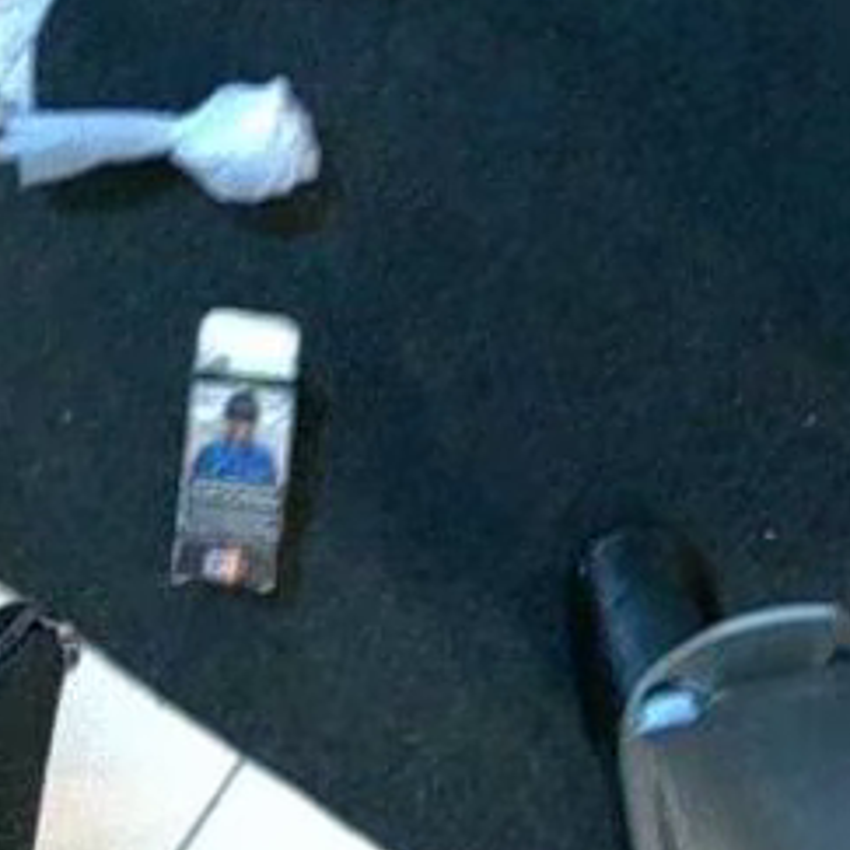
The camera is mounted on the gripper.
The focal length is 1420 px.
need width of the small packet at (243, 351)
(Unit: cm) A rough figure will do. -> 5 cm.
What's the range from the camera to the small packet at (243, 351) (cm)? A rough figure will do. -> 64 cm.
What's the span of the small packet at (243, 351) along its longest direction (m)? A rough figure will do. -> 0.12 m.
